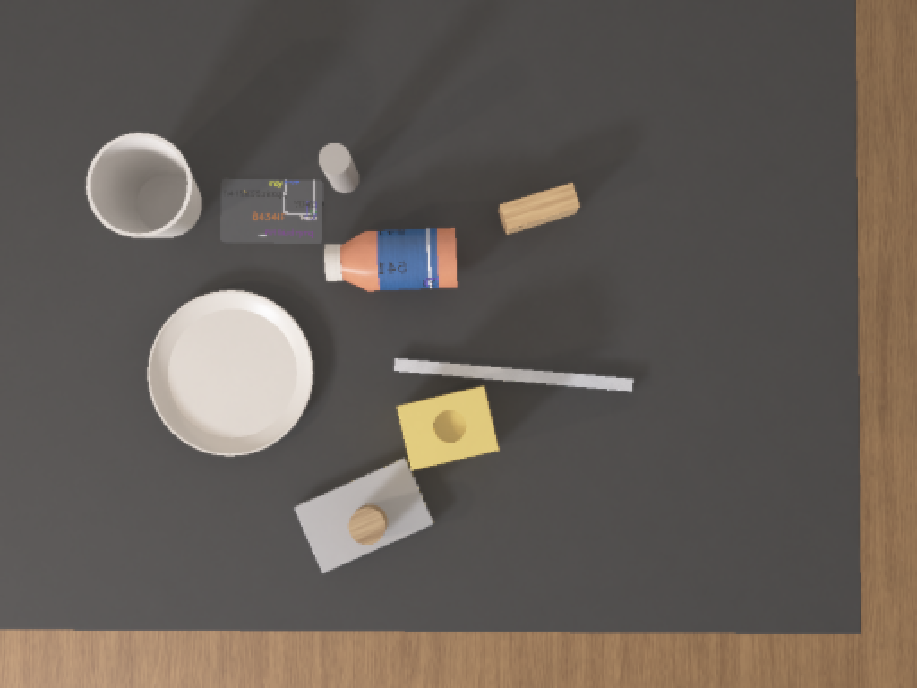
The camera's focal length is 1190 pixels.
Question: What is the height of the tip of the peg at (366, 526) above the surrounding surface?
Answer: About 1.2in.

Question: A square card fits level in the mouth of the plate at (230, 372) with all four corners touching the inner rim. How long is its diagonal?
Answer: About 5.3in.

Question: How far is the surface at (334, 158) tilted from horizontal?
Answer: About 0°.

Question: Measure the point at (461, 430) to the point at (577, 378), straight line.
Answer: About 4.5in.

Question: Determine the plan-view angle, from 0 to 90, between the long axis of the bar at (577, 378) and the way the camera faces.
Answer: About 84°.

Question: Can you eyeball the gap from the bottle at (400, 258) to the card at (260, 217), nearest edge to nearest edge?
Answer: About 0.7in.

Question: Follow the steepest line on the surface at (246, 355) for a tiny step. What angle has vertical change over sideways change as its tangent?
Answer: About 0°.

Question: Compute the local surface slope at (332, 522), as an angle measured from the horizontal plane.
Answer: About 0°.

